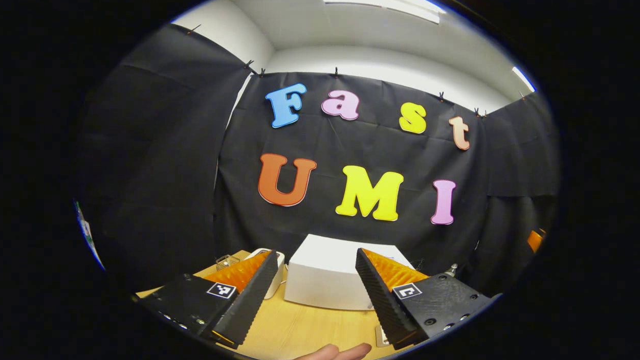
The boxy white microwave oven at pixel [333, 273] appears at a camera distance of 372 millimetres.
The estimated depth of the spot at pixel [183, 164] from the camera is 600 millimetres.
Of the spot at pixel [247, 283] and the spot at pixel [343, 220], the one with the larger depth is the spot at pixel [343, 220].
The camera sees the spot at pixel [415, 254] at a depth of 711 millimetres.
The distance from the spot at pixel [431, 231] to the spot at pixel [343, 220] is 504 millimetres.
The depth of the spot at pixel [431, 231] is 699 millimetres.
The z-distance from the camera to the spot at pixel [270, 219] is 811 millimetres.
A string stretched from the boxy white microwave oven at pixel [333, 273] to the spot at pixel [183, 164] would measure 835 millimetres.
